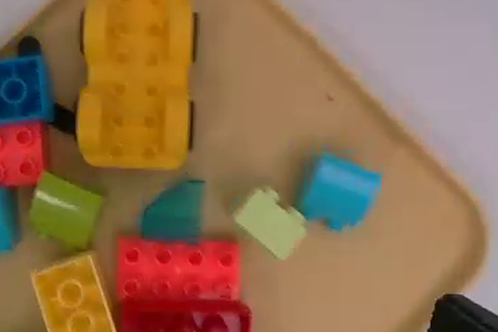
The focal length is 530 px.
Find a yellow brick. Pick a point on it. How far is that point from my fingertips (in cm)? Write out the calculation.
Where the fingertips would meet: at (180, 327), depth ≈ 9.5 cm
Yellow brick: at (74, 307), depth ≈ 26.3 cm
Ahead = object depth − fingertip depth = 26.3 − 9.5 = 16.8 cm
Right of the fingertips ≈ -5.2 cm
Down from the fingertips ≈ 5.1 cm
Straight-line distance = √(ahead² + right² + down²) = √(16.8² + (-5.2)² + 5.1²) = 18.3 cm
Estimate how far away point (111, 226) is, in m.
0.293
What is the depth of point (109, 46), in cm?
27.8
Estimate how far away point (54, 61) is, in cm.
30.3
